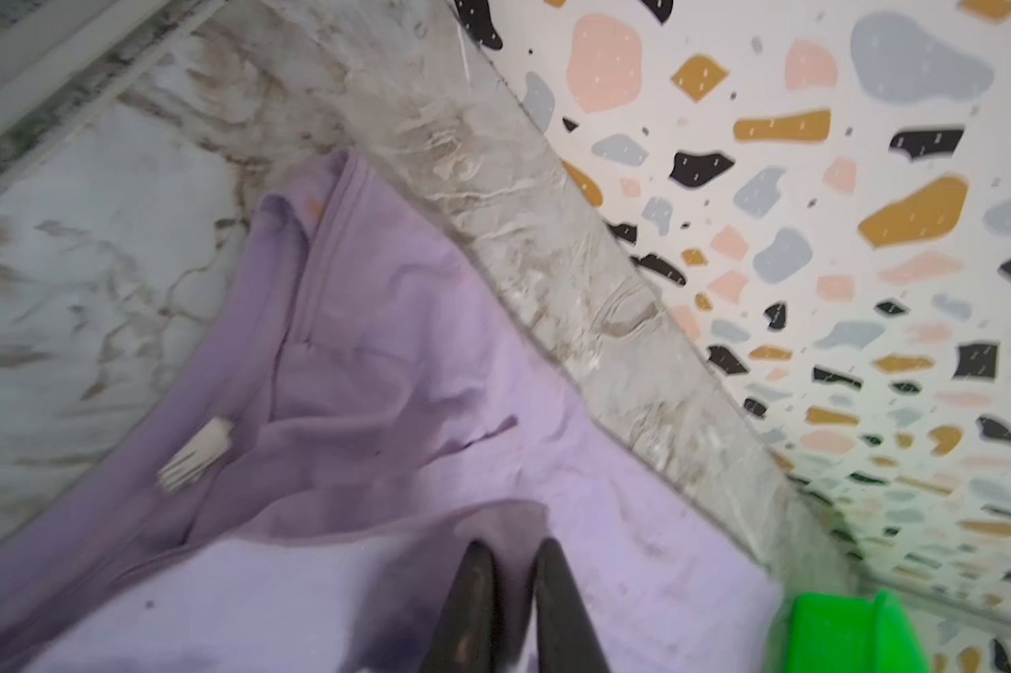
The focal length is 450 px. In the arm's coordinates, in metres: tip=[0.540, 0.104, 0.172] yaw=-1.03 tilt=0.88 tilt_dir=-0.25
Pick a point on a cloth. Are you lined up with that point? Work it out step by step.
Cloth: at (412, 427)
Where the gripper would land if lowered straight down: (294, 455)
Gap right in the image ≈ 0.060 m
Gap up in the image ≈ 0.006 m
Image right, in the arm's axes = (cos(yaw), sin(yaw)) = (cos(-1.03), sin(-1.03)) = (0.515, -0.857)
Image up, in the arm's axes = (-sin(yaw), cos(yaw)) = (0.857, 0.515)
Move = gap right × image right + gap up × image up = 0.060 × (0.515, -0.857) + 0.006 × (0.857, 0.515) = (0.036, -0.048) m
Target = tip + move = (0.540, 0.104) + (0.036, -0.048) = (0.576, 0.056) m
Length of the move = √(0.036² + (-0.048)²) = 0.060 m
Lined up (within 0.02 m)? 0.060 ≥ 0.02, so no
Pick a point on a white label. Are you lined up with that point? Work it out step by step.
White label: at (208, 444)
Where the gripper would land if lowered straight down: (294, 455)
Gap right in the image ≈ -0.033 m
Gap up in the image ≈ 0.008 m
Image right, in the arm's axes = (cos(yaw), sin(yaw)) = (cos(-1.03), sin(-1.03)) = (0.515, -0.857)
Image up, in the arm's axes = (-sin(yaw), cos(yaw)) = (0.857, 0.515)
Move = gap right × image right + gap up × image up = -0.033 × (0.515, -0.857) + 0.008 × (0.857, 0.515) = (-0.010, 0.032) m
Target = tip + move = (0.540, 0.104) + (-0.010, 0.032) = (0.530, 0.136) m
Length of the move = √((-0.010)² + 0.032²) = 0.034 m
Lined up (within 0.02 m)? 0.034 ≥ 0.02, so no
